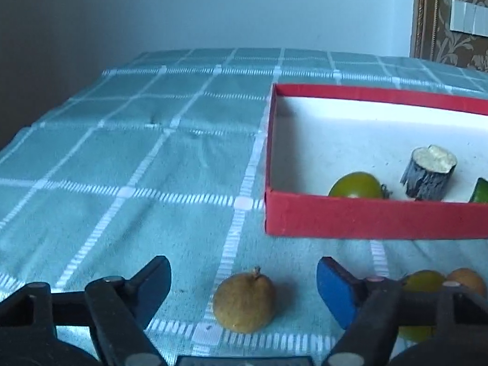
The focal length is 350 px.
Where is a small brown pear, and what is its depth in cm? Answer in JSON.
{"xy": [244, 301], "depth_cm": 14.6}
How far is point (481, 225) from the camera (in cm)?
18.6
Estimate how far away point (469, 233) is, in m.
0.191
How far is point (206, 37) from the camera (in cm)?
80.3
